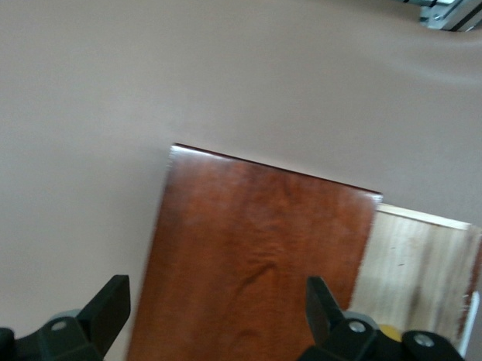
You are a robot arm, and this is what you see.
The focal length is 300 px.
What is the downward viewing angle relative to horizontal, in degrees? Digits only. 81
